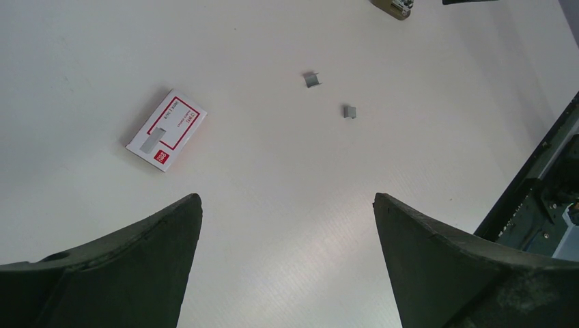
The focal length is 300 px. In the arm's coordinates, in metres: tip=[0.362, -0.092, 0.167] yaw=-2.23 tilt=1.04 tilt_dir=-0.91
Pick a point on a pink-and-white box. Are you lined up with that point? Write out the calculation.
Pink-and-white box: at (162, 138)
Spot straight below the gripper: (228, 199)
Error right in the image ≈ -0.063 m
Error up in the image ≈ 0.055 m
Image right, in the arm's axes = (cos(yaw), sin(yaw)) = (cos(-2.23), sin(-2.23)) = (-0.612, -0.790)
Image up, in the arm's axes = (-sin(yaw), cos(yaw)) = (0.790, -0.612)
Move = error right * image right + error up * image up = -0.063 * (-0.612, -0.790) + 0.055 * (0.790, -0.612) = (0.082, 0.016) m
New position = tip + move = (0.362, -0.092) + (0.082, 0.016) = (0.444, -0.076) m
Distance to move = sqrt(0.082^2 + 0.016^2) = 0.084 m
Lined up (within 0.02 m)? 0.084 >= 0.02, so no
